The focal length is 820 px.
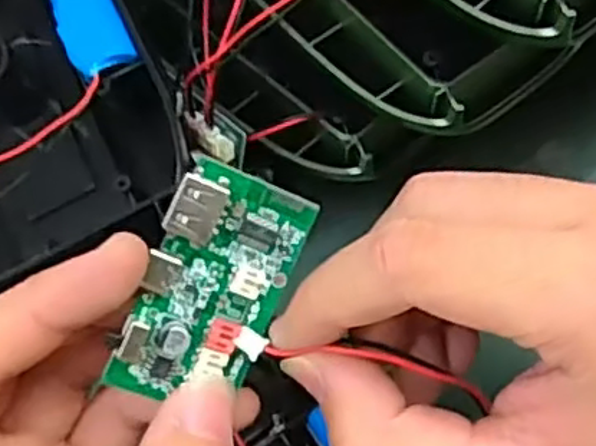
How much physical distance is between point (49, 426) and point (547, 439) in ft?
0.40

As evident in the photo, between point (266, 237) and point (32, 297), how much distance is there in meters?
0.05

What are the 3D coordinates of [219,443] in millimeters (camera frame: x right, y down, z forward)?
(-15, 47, 181)

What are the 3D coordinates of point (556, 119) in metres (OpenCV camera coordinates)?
(0.104, -0.041, 0.317)

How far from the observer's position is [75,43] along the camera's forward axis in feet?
0.87

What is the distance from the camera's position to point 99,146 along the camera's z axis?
0.952ft

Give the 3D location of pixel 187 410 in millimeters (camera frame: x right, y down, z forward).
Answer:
(-22, 40, 181)

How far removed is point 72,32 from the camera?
26.7 centimetres

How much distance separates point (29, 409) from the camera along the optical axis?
0.21m

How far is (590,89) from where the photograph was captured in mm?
319

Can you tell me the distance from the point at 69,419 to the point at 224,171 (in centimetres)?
7.6

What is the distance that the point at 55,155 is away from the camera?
0.29 metres

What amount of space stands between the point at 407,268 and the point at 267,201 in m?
0.05

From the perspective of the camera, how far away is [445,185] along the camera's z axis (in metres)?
0.17

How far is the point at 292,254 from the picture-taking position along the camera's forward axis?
19.6cm

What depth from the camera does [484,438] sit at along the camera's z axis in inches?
6.85

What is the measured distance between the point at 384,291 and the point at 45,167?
0.16 metres

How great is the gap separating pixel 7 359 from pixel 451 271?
0.301 ft
